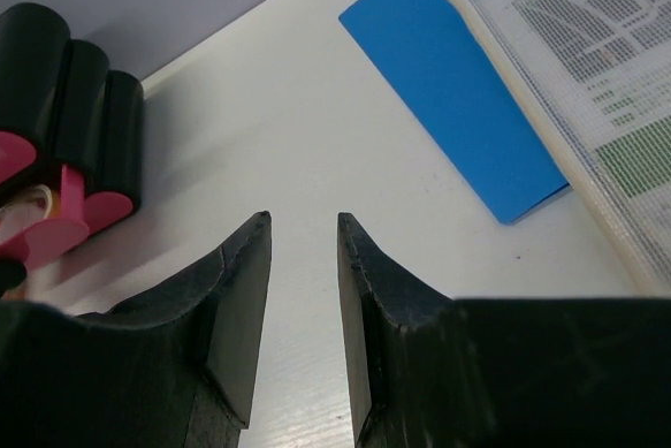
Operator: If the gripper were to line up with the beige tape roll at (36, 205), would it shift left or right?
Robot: Left, as far as I can tell.
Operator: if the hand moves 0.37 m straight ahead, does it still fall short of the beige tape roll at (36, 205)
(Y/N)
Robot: N
